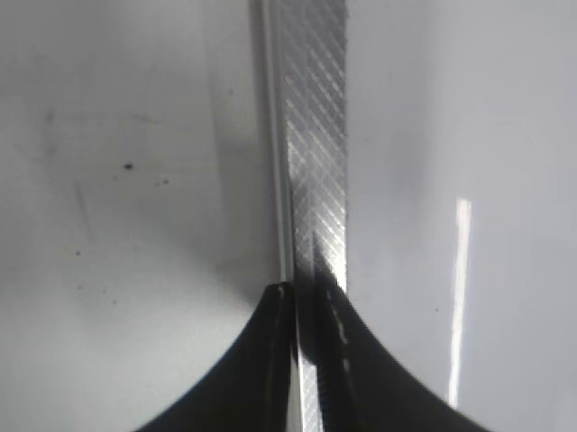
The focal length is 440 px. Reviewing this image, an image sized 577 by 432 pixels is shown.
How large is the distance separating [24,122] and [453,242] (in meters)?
0.124

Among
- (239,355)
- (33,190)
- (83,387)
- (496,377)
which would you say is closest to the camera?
(239,355)

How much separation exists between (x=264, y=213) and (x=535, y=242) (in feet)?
0.315

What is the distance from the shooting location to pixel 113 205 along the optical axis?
11.5cm

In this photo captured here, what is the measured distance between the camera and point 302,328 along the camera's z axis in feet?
0.391

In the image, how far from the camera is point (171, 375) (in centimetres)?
13.6

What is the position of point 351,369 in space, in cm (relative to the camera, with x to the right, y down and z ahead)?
(1.1, 3.0, 7.8)

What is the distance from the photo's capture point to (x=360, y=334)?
0.090 metres

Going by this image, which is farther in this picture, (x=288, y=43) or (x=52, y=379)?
(x=52, y=379)

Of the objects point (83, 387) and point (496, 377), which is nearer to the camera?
point (83, 387)

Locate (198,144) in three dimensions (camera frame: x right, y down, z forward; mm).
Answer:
(-23, -15, 115)

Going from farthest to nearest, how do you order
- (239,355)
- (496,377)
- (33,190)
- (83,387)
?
(496,377) → (83,387) → (33,190) → (239,355)

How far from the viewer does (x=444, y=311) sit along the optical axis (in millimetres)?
151

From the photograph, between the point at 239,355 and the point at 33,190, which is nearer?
the point at 239,355

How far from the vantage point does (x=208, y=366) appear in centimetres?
13.8

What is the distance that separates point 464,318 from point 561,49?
0.298 ft

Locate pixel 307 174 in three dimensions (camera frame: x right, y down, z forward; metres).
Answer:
(0.005, -0.007, 0.111)

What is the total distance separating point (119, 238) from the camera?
11.8 cm

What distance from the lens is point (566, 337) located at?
17.3 cm

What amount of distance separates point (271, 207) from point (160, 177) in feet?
0.101

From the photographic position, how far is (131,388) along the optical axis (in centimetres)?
13.4

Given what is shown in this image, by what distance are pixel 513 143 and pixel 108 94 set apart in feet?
0.383

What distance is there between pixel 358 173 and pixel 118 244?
68 mm
